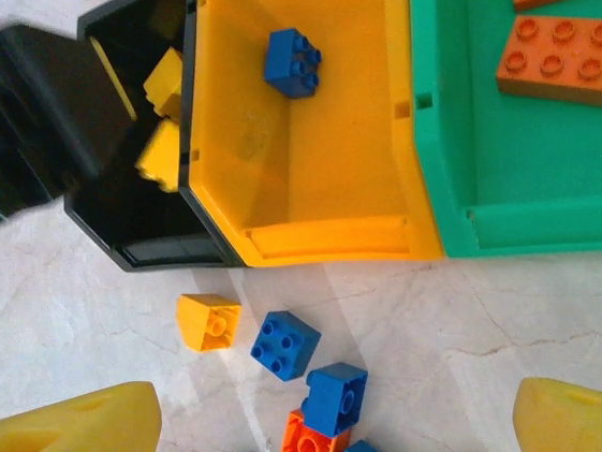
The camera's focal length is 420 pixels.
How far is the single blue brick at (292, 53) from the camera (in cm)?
25.3
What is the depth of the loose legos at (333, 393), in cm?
22.7
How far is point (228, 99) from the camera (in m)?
0.237
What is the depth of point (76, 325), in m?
0.394
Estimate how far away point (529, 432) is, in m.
0.087
